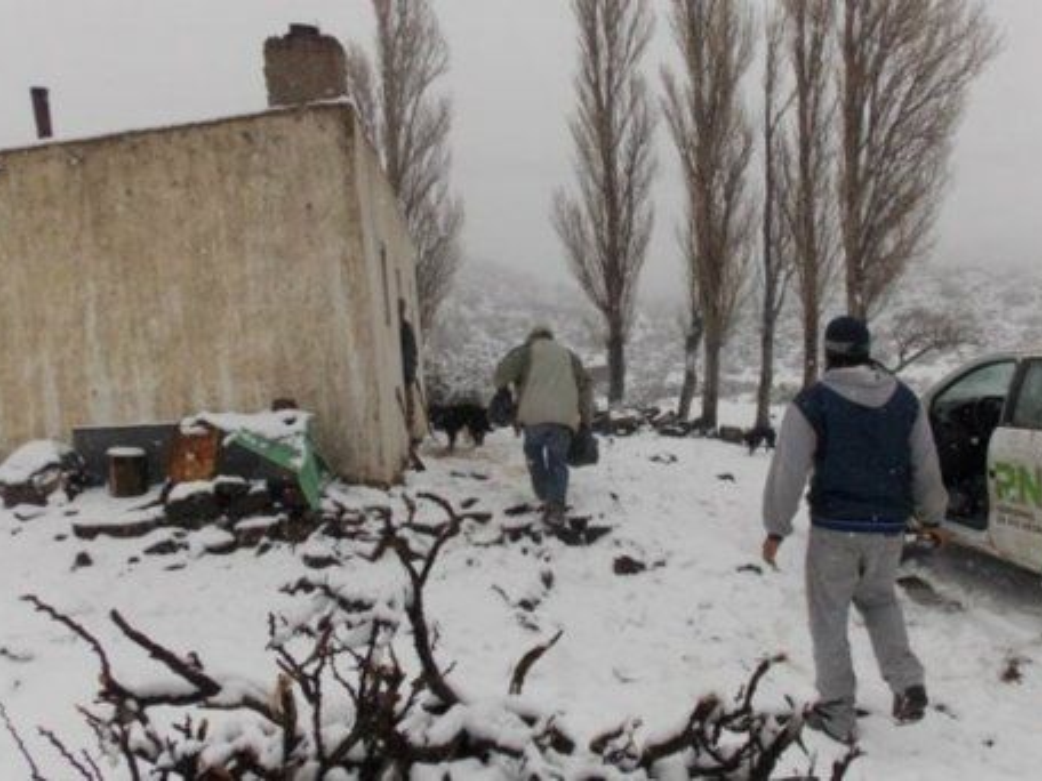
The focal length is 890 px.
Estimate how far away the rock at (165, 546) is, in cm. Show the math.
Endpoints: (142, 550), (188, 544)
Real size ≈ 32.1 cm
Size in pixels = √((188 - 142)² + (550 - 544)²) = 46 px
Distance from the camera = focal length × real size / size in pixels = 890 × 32.1 / 46 = 621.1 cm
